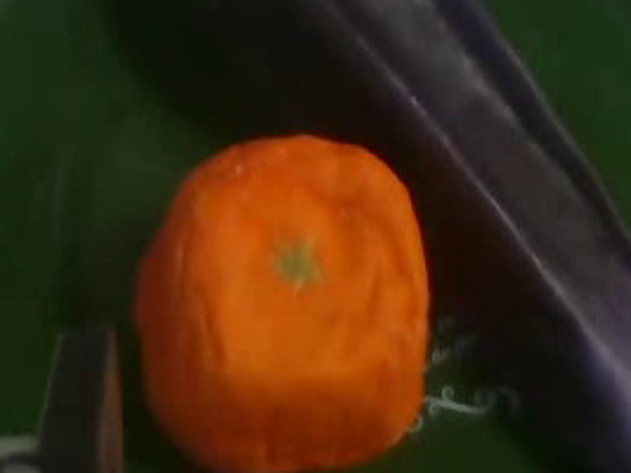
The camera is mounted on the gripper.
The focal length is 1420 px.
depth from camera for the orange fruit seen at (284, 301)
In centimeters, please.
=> 26.0 centimeters
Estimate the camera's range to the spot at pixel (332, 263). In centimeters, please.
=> 26.4 centimeters
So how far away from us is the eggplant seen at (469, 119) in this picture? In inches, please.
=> 11.5 inches
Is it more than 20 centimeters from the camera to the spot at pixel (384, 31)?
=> yes
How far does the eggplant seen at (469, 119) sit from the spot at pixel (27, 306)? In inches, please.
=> 3.9 inches
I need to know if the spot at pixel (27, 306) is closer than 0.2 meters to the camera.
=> no
